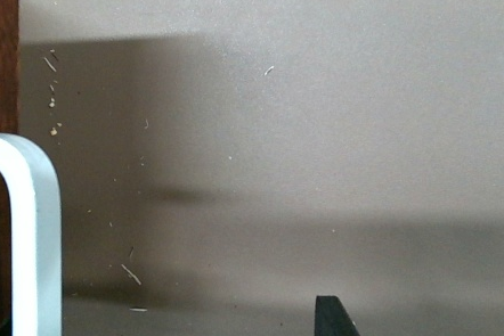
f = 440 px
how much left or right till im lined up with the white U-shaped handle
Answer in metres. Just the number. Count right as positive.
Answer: -0.039
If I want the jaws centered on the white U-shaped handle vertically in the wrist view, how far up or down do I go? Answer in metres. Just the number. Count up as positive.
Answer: 0.060
